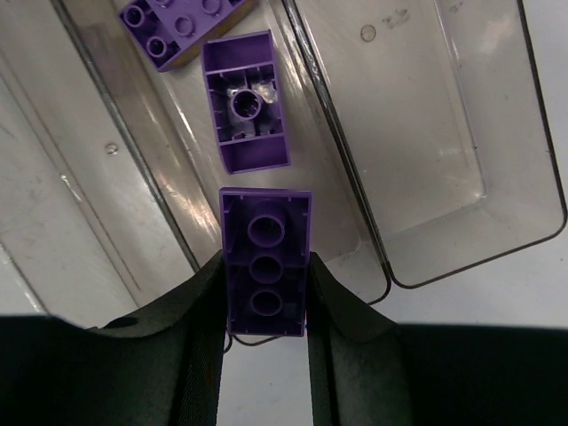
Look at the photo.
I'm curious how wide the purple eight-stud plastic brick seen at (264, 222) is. 30 millimetres
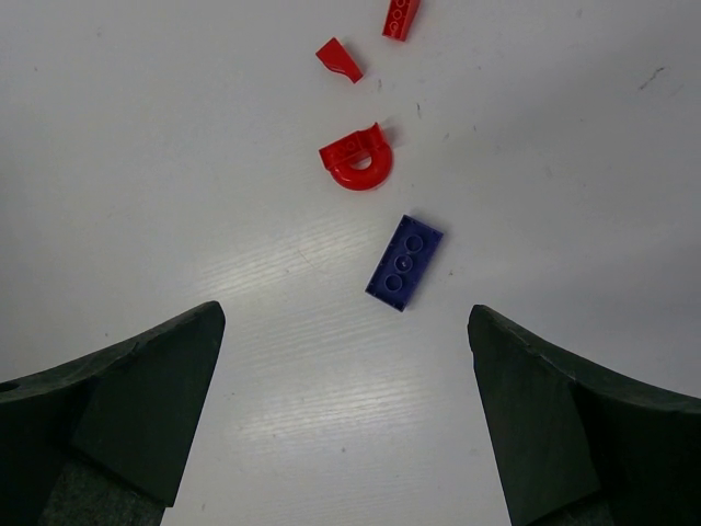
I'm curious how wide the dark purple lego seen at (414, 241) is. 31 millimetres
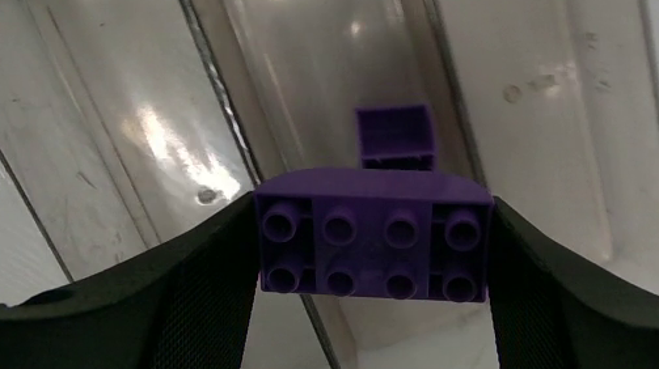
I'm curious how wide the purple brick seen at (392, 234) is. 34 millimetres
